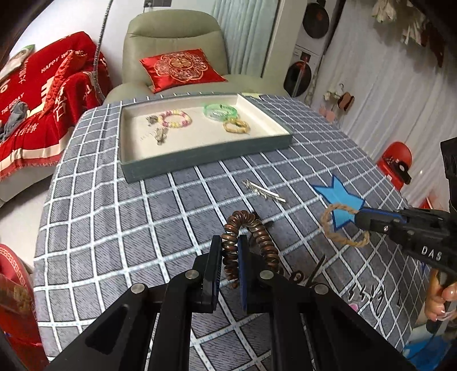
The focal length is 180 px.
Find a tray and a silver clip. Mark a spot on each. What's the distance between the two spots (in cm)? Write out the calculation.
Tray: pixel (140, 159), depth ≈ 18.9 cm
Silver clip: pixel (257, 189), depth ≈ 23.4 cm
Gap in the image plane ≈ 14.9 cm
Depth gap = 23.4 - 18.9 = 4.5 cm
Straight-line distance = √(gap in the image plane² + depth gap²) = √(14.9² + 4.5²) = 15.6 cm
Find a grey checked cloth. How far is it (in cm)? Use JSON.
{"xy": [108, 235], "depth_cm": 15.7}
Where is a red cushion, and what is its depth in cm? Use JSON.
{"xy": [176, 68], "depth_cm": 74.2}
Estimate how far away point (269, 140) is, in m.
0.278
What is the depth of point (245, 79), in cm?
92.4
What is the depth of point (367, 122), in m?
1.554
